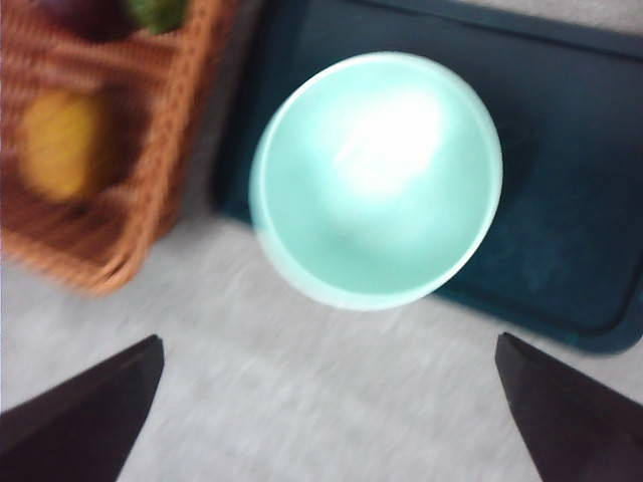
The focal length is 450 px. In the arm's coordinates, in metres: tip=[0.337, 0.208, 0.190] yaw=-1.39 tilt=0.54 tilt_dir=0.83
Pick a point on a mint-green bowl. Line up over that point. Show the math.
Mint-green bowl: at (377, 181)
Going straight down, the gripper lands at: (420, 302)
Gap right in the picture: about -0.023 m
Gap up in the picture: about 0.072 m
Picture right, in the arm's axes = (cos(yaw), sin(yaw)) = (cos(-1.39), sin(-1.39)) = (0.180, -0.984)
Picture up, in the arm's axes = (-sin(yaw), cos(yaw)) = (0.984, 0.180)
Move = gap right * picture right + gap up * picture up = -0.023 * (0.180, -0.984) + 0.072 * (0.984, 0.180) = (0.067, 0.036) m
Goal = tip + move = (0.337, 0.208) + (0.067, 0.036) = (0.404, 0.244) m
Distance to move = sqrt(0.067^2 + 0.036^2) = 0.076 m
Lined up before the move (within 0.02 m)? 0.076 >= 0.02, so no
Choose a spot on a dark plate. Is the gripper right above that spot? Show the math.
Dark plate: at (563, 201)
Going straight down, the gripper lands at: (420, 302)
Gap right in the picture: about 0.078 m
Gap up in the picture: about 0.058 m
Picture right, in the arm's axes = (cos(yaw), sin(yaw)) = (cos(-1.39), sin(-1.39)) = (0.180, -0.984)
Picture up, in the arm's axes = (-sin(yaw), cos(yaw)) = (0.984, 0.180)
Move = gap right * picture right + gap up * picture up = 0.078 * (0.180, -0.984) + 0.058 * (0.984, 0.180) = (0.071, -0.066) m
Goal = tip + move = (0.337, 0.208) + (0.071, -0.066) = (0.408, 0.142) m
Distance to move = sqrt(0.071^2 + (-0.066)^2) = 0.097 m
Lined up (within 0.02 m)? 0.097 >= 0.02, so no
